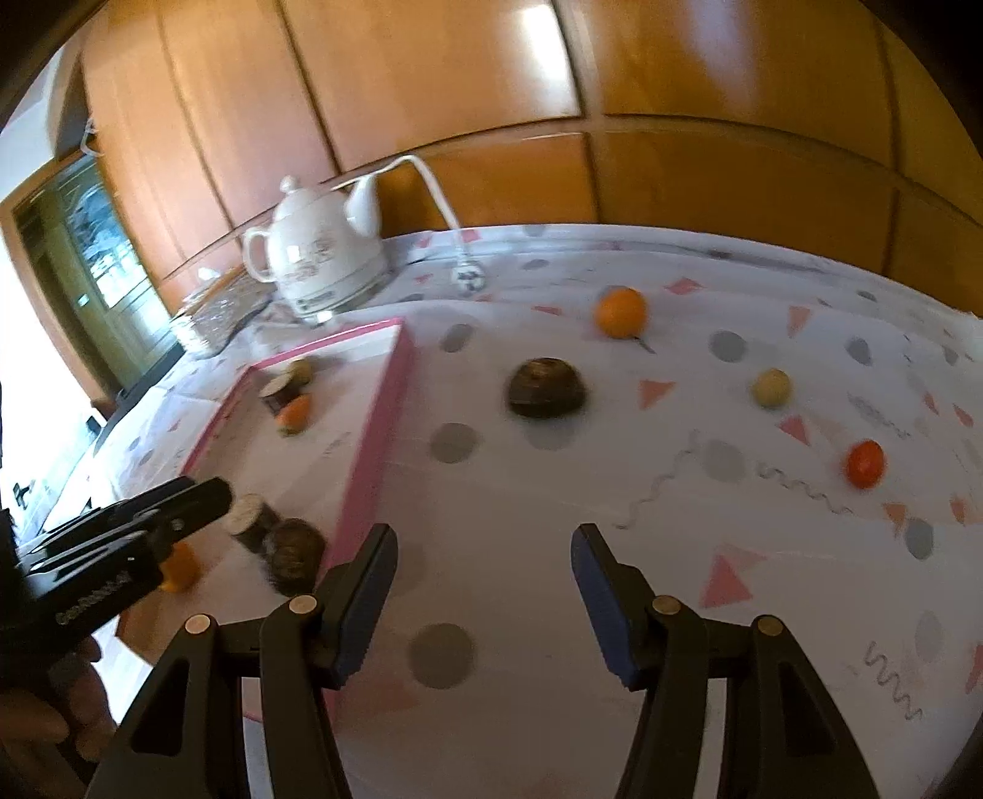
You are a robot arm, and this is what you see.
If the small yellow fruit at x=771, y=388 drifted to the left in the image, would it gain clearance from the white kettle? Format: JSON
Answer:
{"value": "no"}
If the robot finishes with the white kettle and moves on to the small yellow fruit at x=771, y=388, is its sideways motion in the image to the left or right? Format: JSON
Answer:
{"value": "right"}
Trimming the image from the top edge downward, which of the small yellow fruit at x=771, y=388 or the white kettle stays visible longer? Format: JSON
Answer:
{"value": "the small yellow fruit"}
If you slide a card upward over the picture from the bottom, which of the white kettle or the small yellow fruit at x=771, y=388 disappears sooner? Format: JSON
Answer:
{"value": "the small yellow fruit"}
